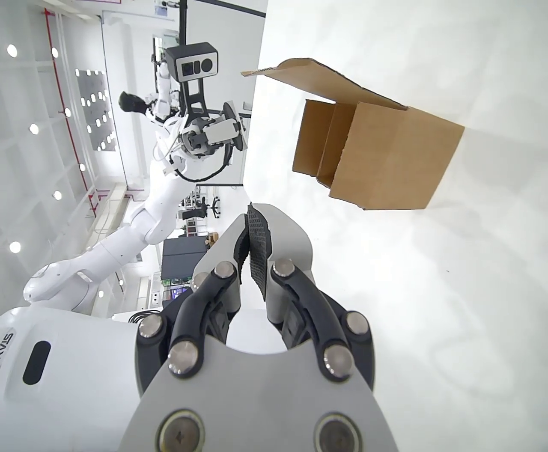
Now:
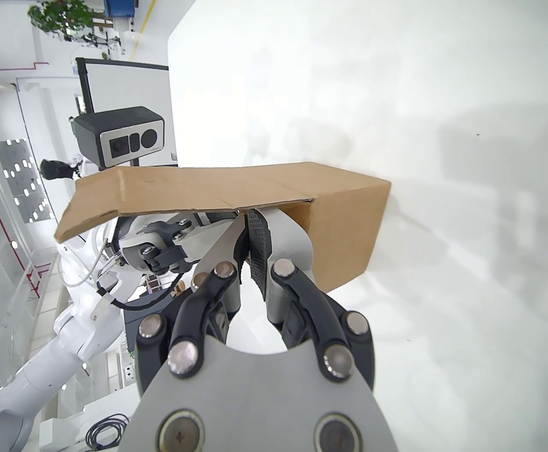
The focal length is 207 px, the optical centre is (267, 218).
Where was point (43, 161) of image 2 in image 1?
[123, 93]
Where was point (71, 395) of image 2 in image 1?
[105, 302]
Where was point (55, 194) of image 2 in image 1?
[123, 129]
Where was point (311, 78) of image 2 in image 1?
[424, 31]
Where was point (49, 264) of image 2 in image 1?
[108, 190]
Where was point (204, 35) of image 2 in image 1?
out of view
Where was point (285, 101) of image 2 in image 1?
[392, 50]
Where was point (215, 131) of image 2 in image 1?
hidden
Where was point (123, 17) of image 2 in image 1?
out of view
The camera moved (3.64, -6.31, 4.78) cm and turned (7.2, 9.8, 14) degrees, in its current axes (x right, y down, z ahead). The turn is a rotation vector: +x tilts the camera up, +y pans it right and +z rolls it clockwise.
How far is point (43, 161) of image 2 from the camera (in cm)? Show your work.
Match in image 1: (123, 93)
Lens distortion: too large to triangulate
Depth ≈ 164.9 cm
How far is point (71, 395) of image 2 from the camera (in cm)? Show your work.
Match in image 1: (105, 302)
Lens distortion: too large to triangulate
Depth ≈ 410.2 cm
